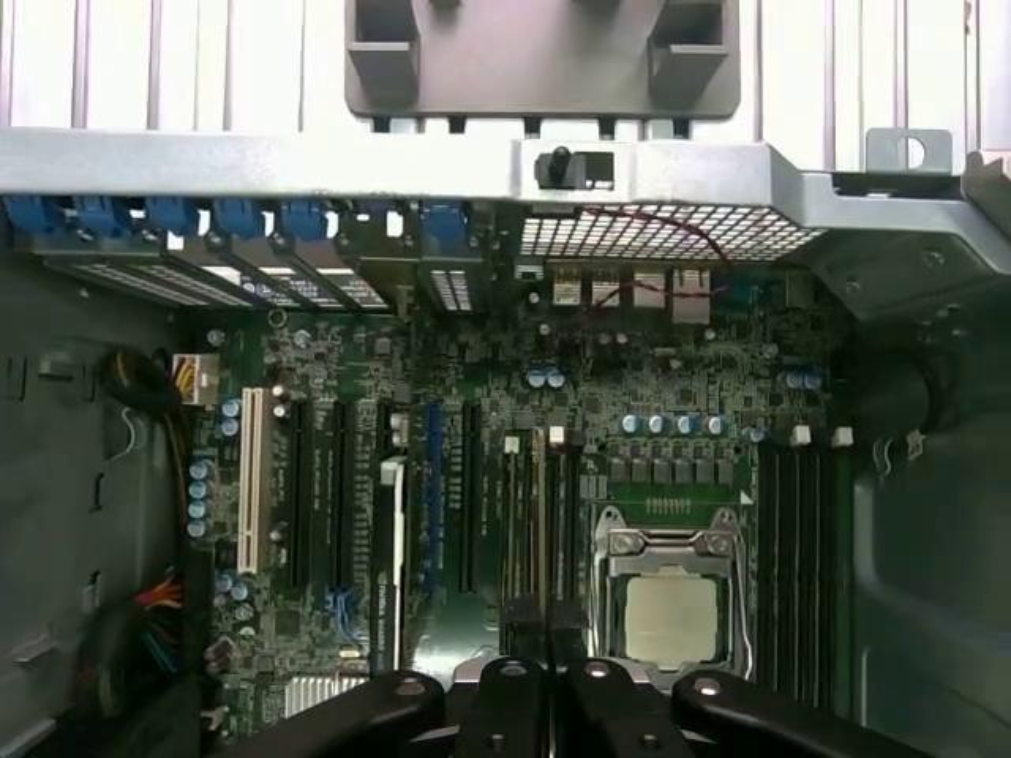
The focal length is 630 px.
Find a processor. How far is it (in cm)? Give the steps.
Location: (672, 618)
Edge pixels: (671, 567), (671, 668)
Span in the image = 668 - 567 = 101 px
True span ≈ 4.7 cm
Distance from the camera = focal length * true span / span in the image = 630 * 4.7 / 101 = 29.3 cm
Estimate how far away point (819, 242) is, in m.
0.241
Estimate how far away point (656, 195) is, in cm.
15.6
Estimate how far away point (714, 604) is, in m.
0.295
